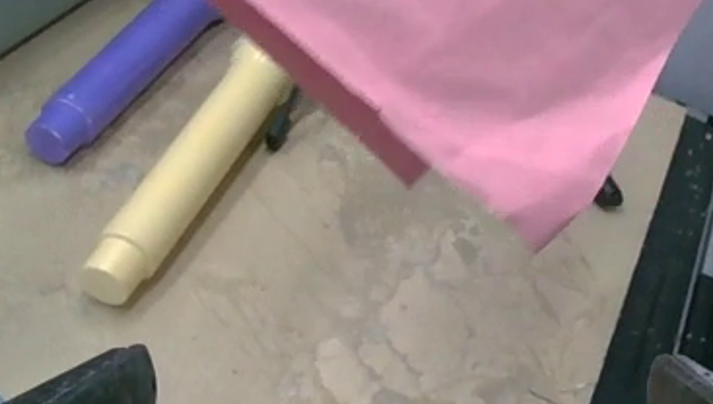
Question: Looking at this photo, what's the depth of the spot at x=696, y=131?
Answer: It's about 643 millimeters away.

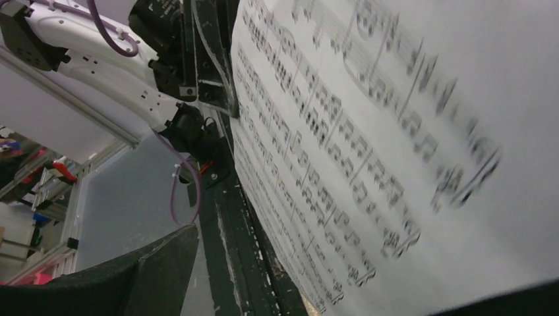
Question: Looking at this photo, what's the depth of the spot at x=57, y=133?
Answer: It's about 969 millimeters away.

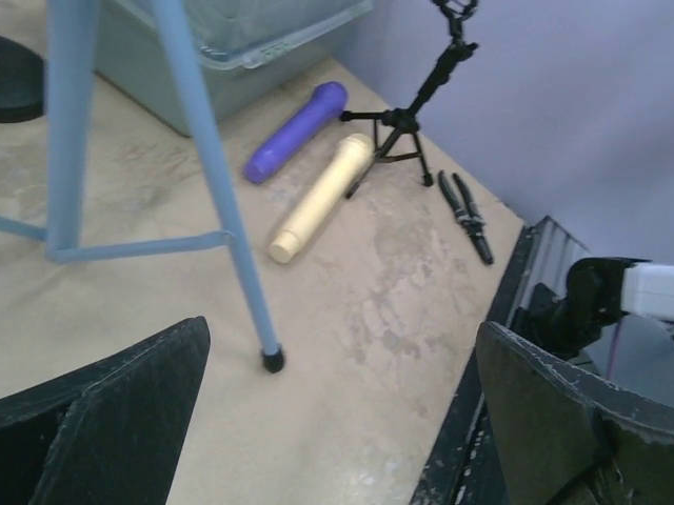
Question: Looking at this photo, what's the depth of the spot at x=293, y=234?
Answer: It's about 456 millimeters away.

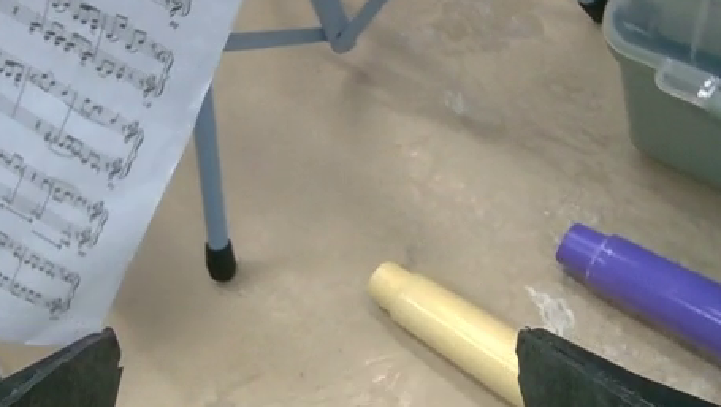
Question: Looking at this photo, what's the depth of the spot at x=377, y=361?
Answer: It's about 400 millimeters away.

